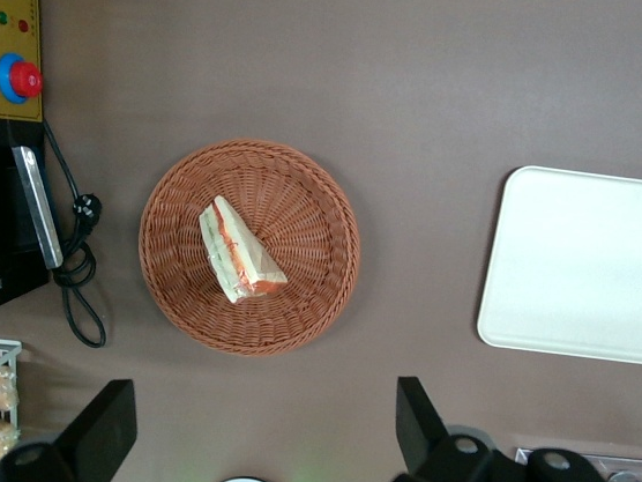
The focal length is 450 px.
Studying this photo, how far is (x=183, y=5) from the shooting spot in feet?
1.923

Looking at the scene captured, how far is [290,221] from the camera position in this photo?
62.3 cm

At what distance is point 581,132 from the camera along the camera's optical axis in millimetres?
601

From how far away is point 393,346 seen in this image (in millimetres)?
673

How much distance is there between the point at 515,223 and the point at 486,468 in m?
0.583

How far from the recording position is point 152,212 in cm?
58.7

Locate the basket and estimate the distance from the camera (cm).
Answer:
(321,199), 60.0 cm

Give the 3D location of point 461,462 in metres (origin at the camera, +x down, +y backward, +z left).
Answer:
(0.049, -0.099, -0.031)

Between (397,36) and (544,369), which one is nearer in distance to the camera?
(397,36)

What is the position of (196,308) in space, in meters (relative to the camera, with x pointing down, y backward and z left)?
(0.096, -0.642, 0.177)

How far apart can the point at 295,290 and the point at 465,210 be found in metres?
0.267

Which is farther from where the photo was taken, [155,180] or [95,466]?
[155,180]

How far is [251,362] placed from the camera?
2.250 feet

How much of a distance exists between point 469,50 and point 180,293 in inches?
20.25

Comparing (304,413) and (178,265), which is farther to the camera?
(304,413)

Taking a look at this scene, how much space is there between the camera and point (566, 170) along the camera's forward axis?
61.1 cm

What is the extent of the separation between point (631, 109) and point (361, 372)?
526 mm

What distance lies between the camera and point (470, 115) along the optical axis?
60.2cm
